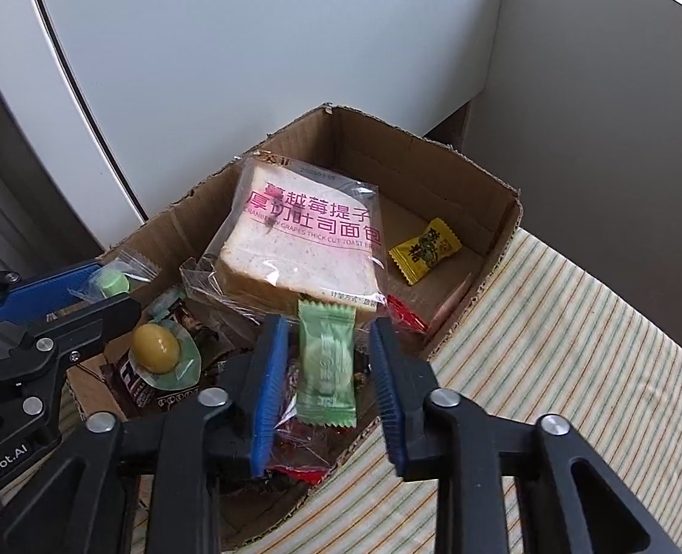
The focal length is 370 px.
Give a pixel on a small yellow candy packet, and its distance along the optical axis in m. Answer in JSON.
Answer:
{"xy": [425, 250], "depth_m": 0.245}

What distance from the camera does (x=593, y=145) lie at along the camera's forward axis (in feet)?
1.681

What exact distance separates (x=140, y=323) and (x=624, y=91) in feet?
2.249

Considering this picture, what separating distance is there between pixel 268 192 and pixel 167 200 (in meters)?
0.116

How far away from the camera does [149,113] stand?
0.670 ft

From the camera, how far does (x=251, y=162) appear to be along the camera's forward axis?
0.216 metres

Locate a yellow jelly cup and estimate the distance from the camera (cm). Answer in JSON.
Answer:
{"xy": [156, 342], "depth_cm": 18.3}

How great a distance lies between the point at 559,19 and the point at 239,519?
2.302 feet

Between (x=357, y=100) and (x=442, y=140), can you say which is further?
(x=442, y=140)

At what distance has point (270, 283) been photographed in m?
0.158

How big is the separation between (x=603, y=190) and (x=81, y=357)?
749 mm

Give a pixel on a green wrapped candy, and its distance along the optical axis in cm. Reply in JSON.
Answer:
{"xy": [327, 364], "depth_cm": 12.3}

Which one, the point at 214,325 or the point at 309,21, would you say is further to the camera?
the point at 309,21

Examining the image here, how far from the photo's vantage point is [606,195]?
552 millimetres

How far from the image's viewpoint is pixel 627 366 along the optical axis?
0.204m

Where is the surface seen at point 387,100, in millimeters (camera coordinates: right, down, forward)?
(57, -208, 404)

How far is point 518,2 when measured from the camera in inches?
16.97

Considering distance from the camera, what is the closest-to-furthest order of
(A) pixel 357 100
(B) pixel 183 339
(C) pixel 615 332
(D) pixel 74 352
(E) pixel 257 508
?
(D) pixel 74 352 < (E) pixel 257 508 < (B) pixel 183 339 < (C) pixel 615 332 < (A) pixel 357 100

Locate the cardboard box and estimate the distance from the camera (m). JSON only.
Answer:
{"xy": [480, 189], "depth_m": 0.225}

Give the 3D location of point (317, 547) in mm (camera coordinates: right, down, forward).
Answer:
(-11, 148, 163)

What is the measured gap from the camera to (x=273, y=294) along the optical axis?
16.2 centimetres
